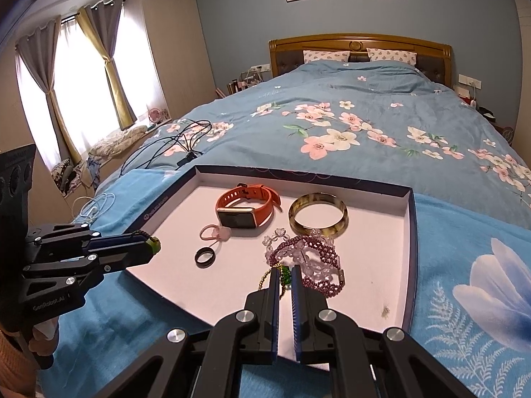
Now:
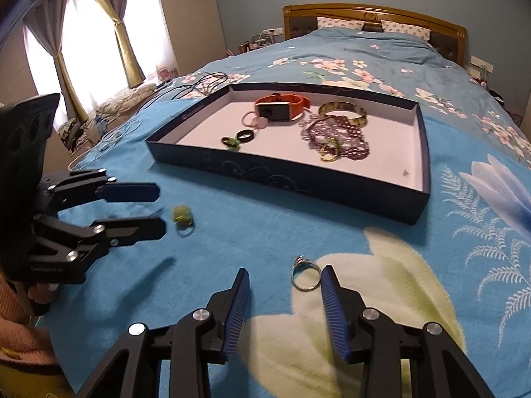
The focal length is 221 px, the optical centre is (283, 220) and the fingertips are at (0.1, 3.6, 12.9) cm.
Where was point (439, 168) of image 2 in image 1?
[429, 289]
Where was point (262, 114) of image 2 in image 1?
[224, 221]
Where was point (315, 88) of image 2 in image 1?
[287, 175]
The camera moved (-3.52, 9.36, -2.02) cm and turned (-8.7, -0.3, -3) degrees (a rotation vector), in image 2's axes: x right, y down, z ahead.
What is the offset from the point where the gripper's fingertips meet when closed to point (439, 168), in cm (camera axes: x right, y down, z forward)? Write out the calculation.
Same point in image 1: (429, 289)
Lens distortion: too large to triangulate
Estimated depth ≈ 17.6 cm
Right of the camera ≈ 15.6 cm
Down from the camera ≈ -5.2 cm
From the fingertips = (right, down, depth) - fingertips = (15.6, -5.2, 17.6) - (0.1, 3.6, 12.9) = (15.5, -8.8, 4.7) cm
Between the fingers? no
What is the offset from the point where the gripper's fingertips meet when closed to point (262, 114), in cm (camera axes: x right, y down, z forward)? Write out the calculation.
Same point in image 1: (224, 221)
Lens distortion: too large to triangulate
Estimated depth ≈ 25.1 cm
Right of the camera ≈ -2.6 cm
Down from the camera ≈ -13.1 cm
From the fingertips = (right, down, depth) - fingertips = (-2.6, -13.1, 25.1) - (0.1, 3.6, 12.9) = (-2.7, -16.7, 12.2) cm
Between the fingers? no
